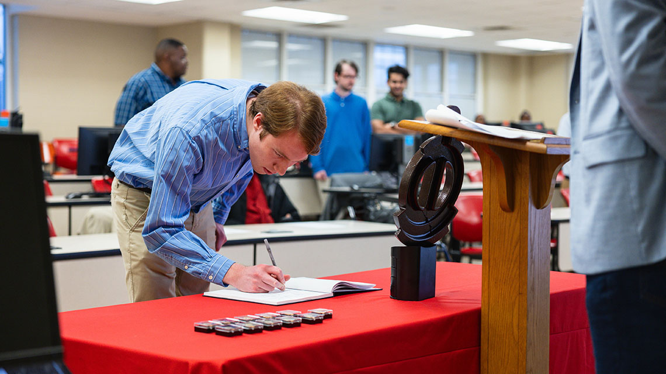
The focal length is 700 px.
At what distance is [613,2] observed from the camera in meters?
1.06

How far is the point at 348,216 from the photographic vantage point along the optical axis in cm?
560

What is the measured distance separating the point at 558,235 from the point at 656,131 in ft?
11.3

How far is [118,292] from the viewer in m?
2.88

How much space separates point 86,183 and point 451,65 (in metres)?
10.3

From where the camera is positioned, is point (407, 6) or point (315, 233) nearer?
point (315, 233)

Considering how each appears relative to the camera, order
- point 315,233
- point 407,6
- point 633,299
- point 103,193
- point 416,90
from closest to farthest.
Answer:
point 633,299, point 315,233, point 103,193, point 407,6, point 416,90

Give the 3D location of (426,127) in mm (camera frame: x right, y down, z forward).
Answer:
(207, -133, 1544)

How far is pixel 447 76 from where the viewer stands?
14.5 metres

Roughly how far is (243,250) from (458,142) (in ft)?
5.51

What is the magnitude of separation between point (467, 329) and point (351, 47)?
11.9 meters

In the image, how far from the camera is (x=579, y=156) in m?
1.17

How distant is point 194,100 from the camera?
1.79 metres

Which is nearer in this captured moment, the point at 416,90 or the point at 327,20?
the point at 327,20

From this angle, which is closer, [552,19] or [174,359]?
[174,359]

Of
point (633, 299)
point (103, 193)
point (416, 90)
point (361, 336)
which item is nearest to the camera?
point (633, 299)

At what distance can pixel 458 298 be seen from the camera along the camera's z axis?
1.72 meters

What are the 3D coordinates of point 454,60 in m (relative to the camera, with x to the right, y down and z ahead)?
(2.56, -2.67, 14.66)

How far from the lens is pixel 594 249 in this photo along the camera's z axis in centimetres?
111

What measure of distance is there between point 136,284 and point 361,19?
372 inches

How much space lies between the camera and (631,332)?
1096mm

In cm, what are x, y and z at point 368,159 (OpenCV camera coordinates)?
(31, -24, 609)

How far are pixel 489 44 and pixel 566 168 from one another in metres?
9.50
